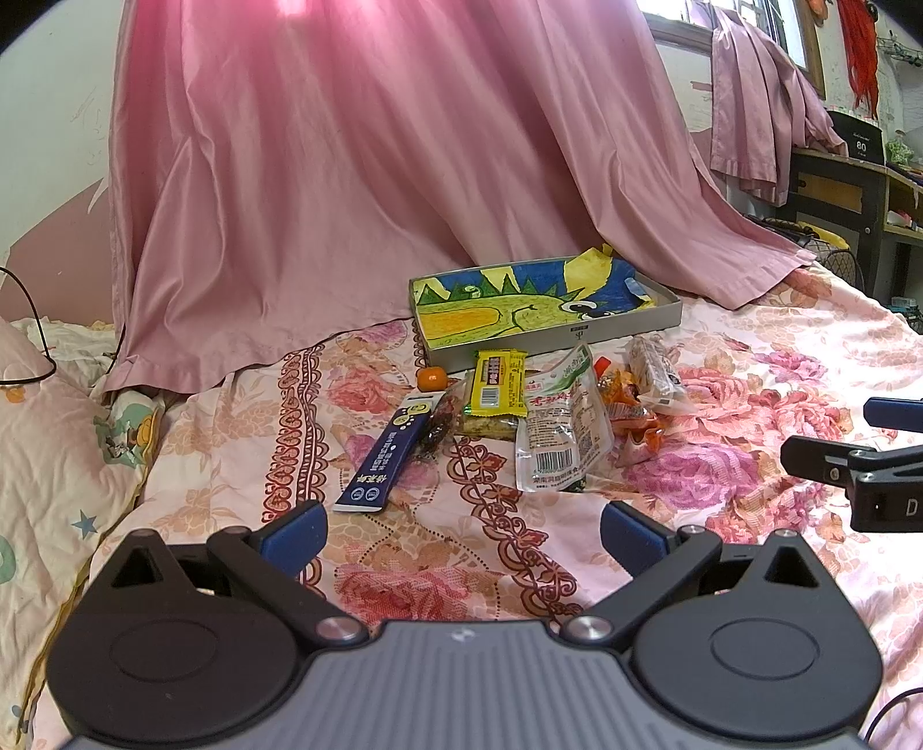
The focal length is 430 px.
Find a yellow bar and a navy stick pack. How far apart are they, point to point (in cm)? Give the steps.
Yellow bar: at (497, 382), depth: about 41.3 cm
Navy stick pack: at (388, 454), depth: about 36.0 cm
Offset in the image plane: about 11.6 cm
Depth offset = 41.3 - 36.0 = 5.3 cm
Distance = sqrt(offset in the image plane^2 + depth offset^2) = sqrt(11.6^2 + 5.3^2) = 12.8 cm
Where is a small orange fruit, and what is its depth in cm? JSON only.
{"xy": [431, 378], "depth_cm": 46.0}
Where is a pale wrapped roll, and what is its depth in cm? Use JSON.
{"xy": [655, 367], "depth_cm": 38.7}
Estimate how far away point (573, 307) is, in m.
0.602
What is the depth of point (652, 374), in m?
0.377
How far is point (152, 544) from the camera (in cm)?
7.3
